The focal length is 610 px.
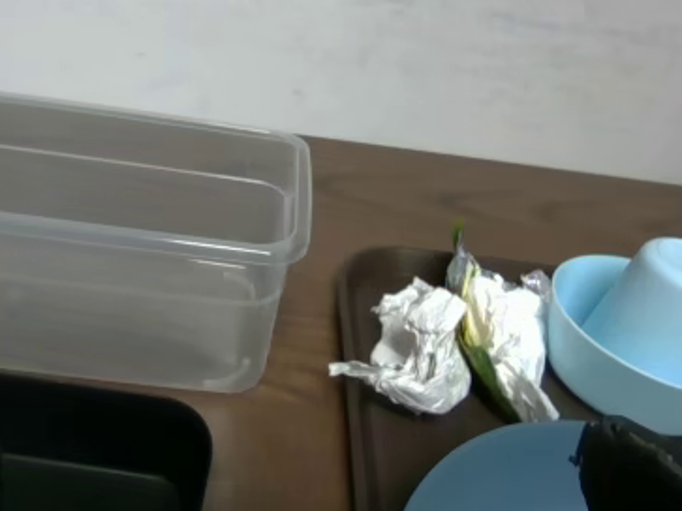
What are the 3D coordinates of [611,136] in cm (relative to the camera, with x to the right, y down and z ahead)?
(27.3, -12.2, 64.0)

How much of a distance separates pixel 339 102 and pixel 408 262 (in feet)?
0.748

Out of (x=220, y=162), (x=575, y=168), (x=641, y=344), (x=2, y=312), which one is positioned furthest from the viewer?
(x=575, y=168)

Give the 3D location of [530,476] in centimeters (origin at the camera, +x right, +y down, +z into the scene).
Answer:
(8.2, 9.6, 27.5)

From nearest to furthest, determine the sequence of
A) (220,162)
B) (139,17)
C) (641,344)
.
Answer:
(641,344), (220,162), (139,17)

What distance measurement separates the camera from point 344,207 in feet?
1.666

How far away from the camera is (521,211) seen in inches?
21.98

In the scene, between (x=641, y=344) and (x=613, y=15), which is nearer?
(x=641, y=344)

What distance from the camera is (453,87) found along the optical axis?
0.600 m

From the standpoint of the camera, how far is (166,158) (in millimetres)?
364

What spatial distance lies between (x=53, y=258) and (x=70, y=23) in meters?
0.378

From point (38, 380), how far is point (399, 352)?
0.183m

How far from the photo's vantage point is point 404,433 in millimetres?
317

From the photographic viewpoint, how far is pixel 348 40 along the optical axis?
0.568 meters

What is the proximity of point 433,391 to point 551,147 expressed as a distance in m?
0.413

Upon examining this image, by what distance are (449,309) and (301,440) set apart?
0.104 m

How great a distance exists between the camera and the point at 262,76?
0.580m

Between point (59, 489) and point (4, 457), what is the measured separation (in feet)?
0.101

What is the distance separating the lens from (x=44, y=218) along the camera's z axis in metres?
0.245

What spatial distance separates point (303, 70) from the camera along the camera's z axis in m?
0.580

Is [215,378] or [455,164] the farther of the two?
[455,164]

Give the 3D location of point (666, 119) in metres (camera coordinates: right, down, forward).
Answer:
(0.324, -0.137, 0.634)

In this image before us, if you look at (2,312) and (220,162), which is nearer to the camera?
(2,312)
